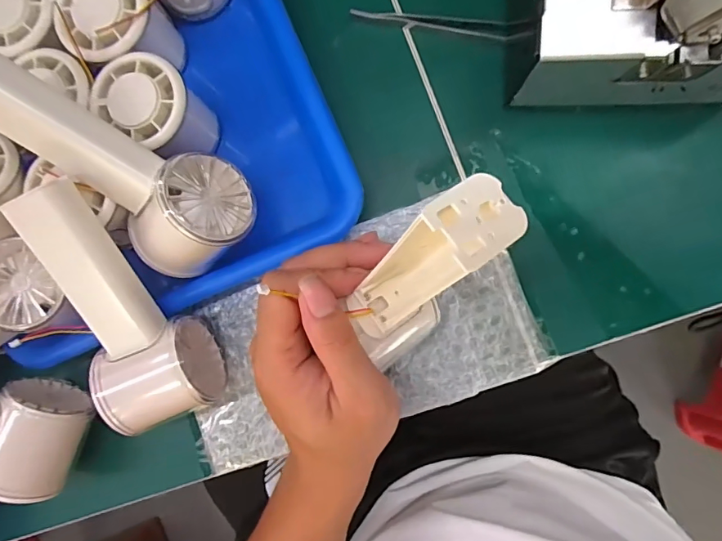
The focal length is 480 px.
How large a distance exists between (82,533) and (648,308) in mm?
1247

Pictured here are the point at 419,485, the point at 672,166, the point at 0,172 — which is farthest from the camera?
the point at 419,485

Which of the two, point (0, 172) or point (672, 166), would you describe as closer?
point (0, 172)

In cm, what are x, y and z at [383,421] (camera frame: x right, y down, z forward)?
(1.1, 7.3, 23.2)

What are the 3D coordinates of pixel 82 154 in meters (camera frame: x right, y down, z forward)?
(-0.144, -0.060, 0.241)

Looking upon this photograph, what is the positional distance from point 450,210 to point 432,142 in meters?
0.163

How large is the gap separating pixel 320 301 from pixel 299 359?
0.030m

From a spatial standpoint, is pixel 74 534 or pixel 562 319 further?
pixel 74 534

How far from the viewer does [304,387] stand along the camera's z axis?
0.742 feet

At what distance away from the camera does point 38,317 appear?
264mm

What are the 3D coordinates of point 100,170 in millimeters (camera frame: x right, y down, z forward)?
(-137, -53, 247)

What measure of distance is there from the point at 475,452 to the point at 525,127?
323mm

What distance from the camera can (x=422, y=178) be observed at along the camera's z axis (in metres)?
0.307

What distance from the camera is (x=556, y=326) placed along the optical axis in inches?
11.60

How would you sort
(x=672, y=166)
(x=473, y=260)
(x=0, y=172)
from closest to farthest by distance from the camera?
(x=473, y=260), (x=0, y=172), (x=672, y=166)

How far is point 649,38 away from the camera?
22.1cm

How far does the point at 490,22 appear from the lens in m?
0.300

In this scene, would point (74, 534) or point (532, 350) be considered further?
point (74, 534)

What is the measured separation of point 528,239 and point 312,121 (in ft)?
0.491

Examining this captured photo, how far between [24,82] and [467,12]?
252 millimetres

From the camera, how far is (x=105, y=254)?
0.256m

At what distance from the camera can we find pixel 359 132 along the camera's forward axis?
310mm

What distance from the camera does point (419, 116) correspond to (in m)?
0.309
